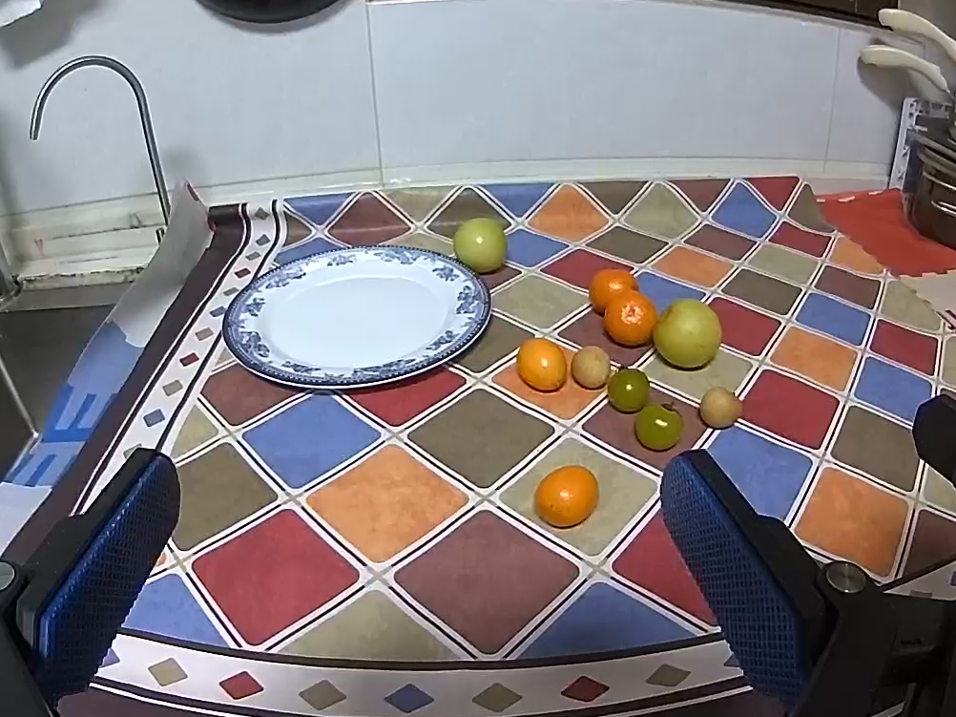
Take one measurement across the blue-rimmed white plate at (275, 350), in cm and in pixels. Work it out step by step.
True size ≈ 21.8 cm
Edge pixels: (222, 321), (490, 314)
Apparent size = √((490 - 222)² + (321 - 314)²) = 268 px
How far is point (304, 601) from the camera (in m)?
0.254
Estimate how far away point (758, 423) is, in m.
0.335
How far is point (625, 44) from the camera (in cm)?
57.5
